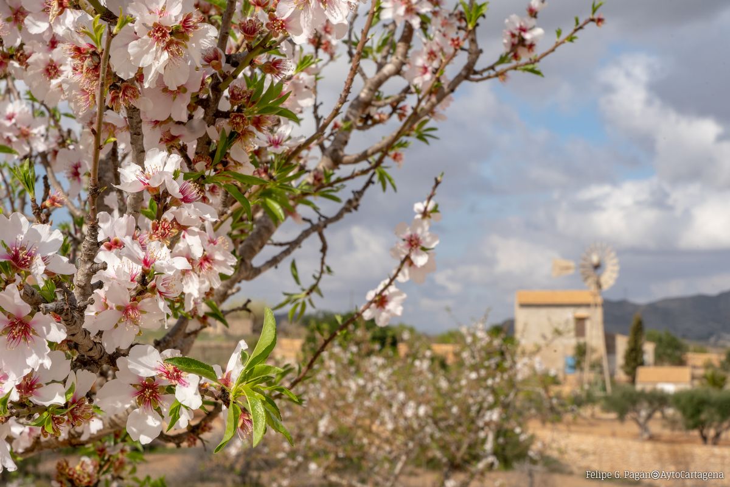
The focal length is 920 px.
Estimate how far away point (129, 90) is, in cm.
59.3
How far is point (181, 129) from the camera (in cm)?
59.9
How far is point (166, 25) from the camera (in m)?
0.588
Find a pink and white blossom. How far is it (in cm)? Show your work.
Position in the image: (384, 304)
Opposite edges: (372, 319), (396, 288)
Size in the image = √((396 − 372)² + (319 − 288)²) = 39 px
True size ≈ 2.8 cm
Depth = focal length × true size / size in the image = 920 × 2.8 / 39 = 66.1 cm
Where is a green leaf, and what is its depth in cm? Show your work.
Position in the image: (264, 340)
Opposite edges: (252, 366), (273, 311)
Size in the image = √((273 − 252)² + (366 − 311)²) = 59 px
True size ≈ 3.7 cm
Depth = focal length × true size / size in the image = 920 × 3.7 / 59 = 57.7 cm
